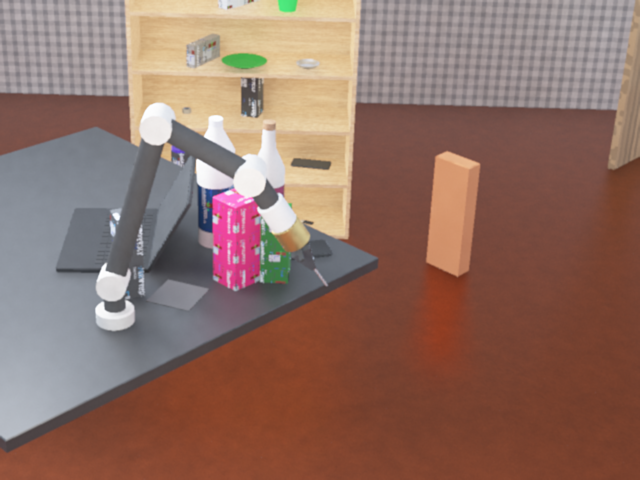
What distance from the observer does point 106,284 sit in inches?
91.12

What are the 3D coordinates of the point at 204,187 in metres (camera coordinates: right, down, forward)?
(-0.266, -0.121, 2.633)

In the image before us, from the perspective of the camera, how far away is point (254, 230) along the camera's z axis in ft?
8.20

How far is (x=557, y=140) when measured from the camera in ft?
17.79

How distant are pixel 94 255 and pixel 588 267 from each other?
2.28 metres

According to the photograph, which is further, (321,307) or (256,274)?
(321,307)

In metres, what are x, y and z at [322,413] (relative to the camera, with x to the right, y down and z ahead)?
(0.007, 0.521, 3.427)

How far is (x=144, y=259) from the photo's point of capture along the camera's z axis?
2612 mm

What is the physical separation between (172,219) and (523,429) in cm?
137.9

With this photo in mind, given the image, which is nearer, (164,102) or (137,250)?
(137,250)

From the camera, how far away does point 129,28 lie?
13.267 ft

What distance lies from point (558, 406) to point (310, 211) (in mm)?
1491

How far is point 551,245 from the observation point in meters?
4.46

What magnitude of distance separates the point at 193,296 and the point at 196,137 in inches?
17.88

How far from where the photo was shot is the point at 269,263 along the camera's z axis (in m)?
2.54

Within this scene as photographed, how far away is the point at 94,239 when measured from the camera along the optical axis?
2692 mm

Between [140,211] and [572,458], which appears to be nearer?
[140,211]

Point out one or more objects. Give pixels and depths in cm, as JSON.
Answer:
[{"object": "tile", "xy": [178, 295], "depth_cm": 249.4}]
